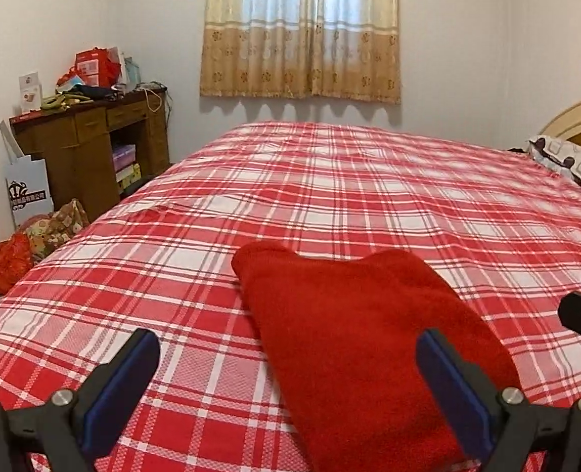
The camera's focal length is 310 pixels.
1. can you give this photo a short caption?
A robot gripper reaches toward a red fuzzy cloth lying on a plaid bed.
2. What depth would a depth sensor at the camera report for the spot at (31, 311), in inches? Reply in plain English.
Relative to the camera, the spot at (31, 311) sits at a depth of 9.3in.
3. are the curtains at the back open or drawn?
mostly drawn
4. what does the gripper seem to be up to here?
It looks like it's about to handle or fold the red cloth on the bed.
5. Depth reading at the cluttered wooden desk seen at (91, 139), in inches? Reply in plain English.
Seen from the camera, the cluttered wooden desk seen at (91, 139) lies at a depth of 49.6in.
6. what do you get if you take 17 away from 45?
28
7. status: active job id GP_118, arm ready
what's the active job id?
The active job id is GP_118.
